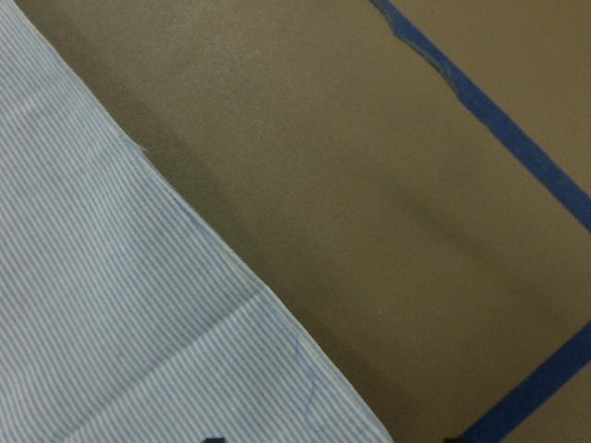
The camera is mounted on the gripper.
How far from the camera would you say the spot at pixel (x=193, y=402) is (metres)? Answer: around 0.158 metres
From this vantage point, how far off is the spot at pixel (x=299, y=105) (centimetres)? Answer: around 18.6 centimetres
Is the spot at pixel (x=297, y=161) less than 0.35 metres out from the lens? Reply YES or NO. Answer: YES
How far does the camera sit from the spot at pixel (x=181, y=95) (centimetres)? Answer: around 19.2 centimetres
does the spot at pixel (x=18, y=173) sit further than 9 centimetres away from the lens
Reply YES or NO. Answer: YES
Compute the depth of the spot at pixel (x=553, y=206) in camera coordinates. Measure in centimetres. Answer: around 16.8 centimetres
